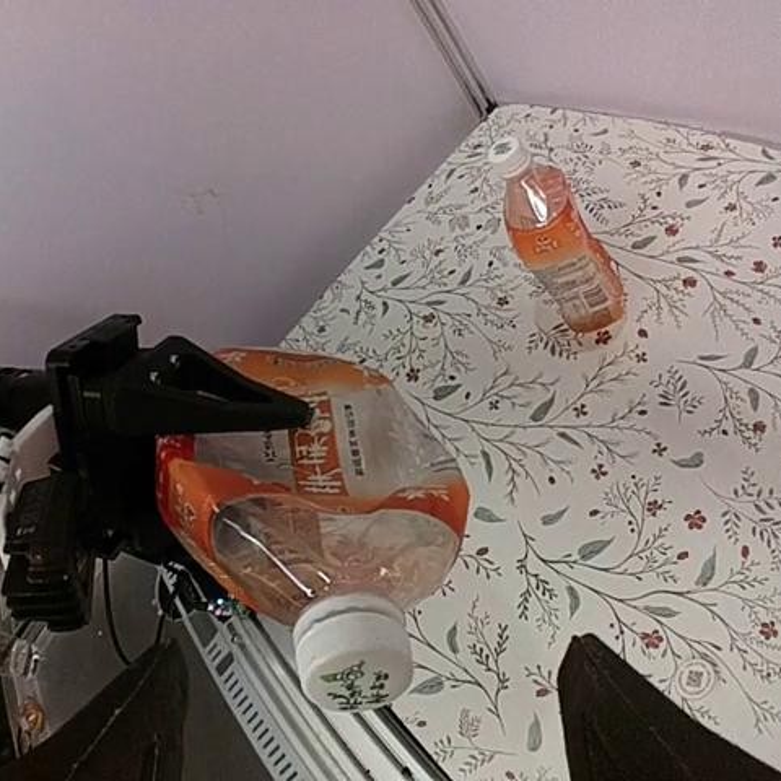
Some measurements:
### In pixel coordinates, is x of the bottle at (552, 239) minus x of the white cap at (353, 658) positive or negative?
positive

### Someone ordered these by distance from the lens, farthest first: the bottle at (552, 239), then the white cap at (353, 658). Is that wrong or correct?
correct

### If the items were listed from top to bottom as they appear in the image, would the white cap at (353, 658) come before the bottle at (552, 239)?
no

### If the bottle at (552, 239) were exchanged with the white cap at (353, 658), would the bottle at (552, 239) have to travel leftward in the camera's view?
yes

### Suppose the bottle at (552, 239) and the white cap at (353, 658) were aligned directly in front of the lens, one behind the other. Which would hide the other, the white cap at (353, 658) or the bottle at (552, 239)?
the white cap

